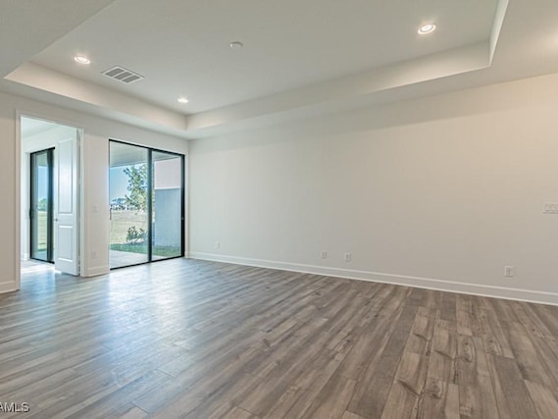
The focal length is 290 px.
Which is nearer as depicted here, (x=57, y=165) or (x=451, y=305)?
(x=451, y=305)

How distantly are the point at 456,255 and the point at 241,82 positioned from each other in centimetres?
406

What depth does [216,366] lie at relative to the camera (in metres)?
2.15

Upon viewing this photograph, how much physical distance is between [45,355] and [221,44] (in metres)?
3.49

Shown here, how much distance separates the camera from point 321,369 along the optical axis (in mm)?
2143

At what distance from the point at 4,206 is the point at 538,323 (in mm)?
6773

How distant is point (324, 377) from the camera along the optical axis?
2.05 m

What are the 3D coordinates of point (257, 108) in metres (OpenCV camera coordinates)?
(-0.38, -1.79, 5.10)

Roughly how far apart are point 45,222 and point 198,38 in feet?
18.7

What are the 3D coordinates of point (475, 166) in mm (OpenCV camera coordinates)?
(2725, -598, 4052)

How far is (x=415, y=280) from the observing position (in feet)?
14.5

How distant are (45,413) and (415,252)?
175 inches

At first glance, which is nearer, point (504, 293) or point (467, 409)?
point (467, 409)

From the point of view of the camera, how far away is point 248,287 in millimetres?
4372

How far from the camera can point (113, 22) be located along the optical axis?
291cm

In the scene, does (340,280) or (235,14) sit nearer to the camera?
(235,14)

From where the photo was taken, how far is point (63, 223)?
5.36 m

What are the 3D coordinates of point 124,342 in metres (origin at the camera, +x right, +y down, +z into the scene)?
(-1.37, 1.18, 2.52)

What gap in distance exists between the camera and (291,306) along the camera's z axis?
11.5 feet

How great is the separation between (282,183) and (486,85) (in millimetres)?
3426

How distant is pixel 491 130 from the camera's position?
395 cm

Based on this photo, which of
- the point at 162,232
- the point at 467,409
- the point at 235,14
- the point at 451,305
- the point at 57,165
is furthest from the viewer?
the point at 162,232

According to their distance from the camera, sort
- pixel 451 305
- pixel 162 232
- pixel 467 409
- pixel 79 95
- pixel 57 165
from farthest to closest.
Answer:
pixel 162 232 > pixel 57 165 > pixel 79 95 > pixel 451 305 > pixel 467 409
